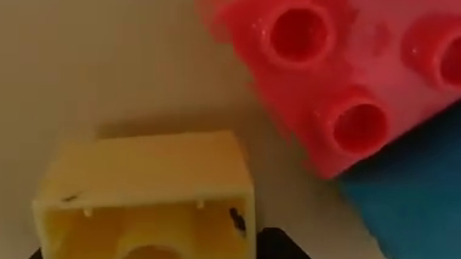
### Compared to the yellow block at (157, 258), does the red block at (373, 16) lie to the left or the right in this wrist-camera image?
Right

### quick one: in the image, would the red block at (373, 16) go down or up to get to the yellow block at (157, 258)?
Down

